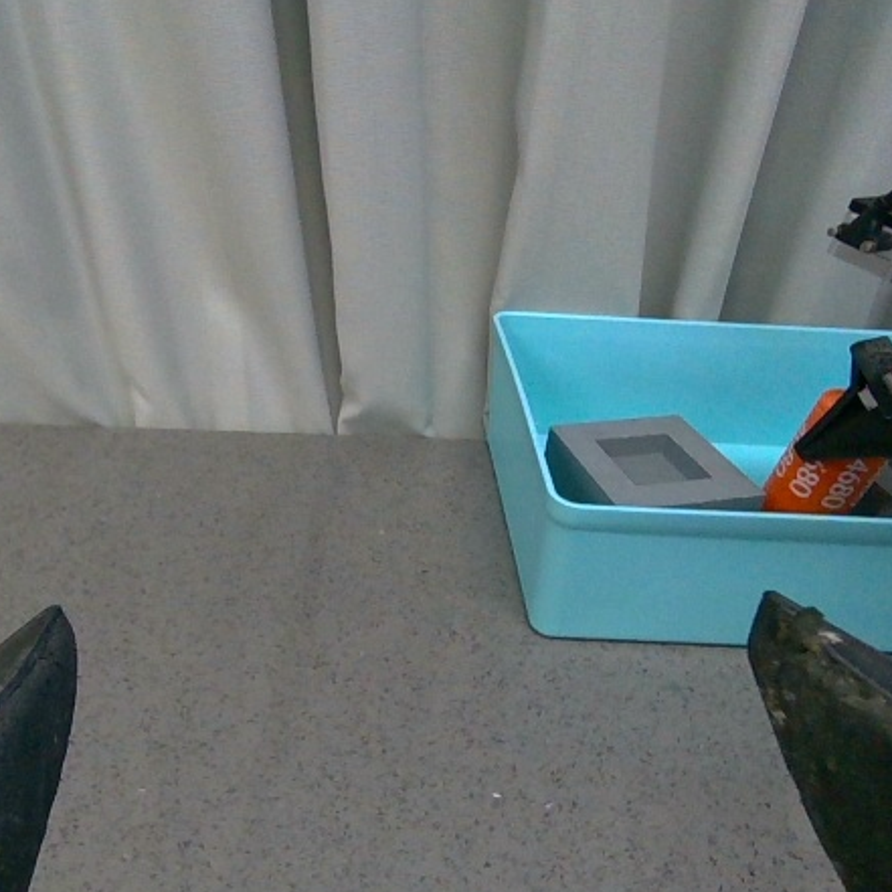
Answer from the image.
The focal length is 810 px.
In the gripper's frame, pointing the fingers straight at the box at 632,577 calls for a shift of 15.3 centimeters right and 19.4 centimeters down.
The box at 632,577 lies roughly 36.3 centimeters from the fingertips.
